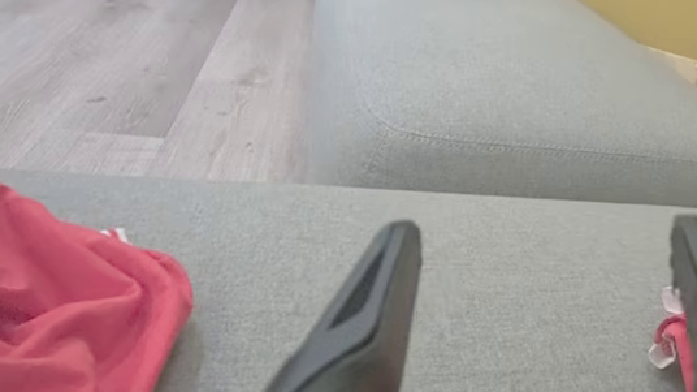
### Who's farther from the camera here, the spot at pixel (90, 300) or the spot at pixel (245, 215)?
the spot at pixel (245, 215)

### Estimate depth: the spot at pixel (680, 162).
0.658 metres

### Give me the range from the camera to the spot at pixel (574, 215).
0.438 metres

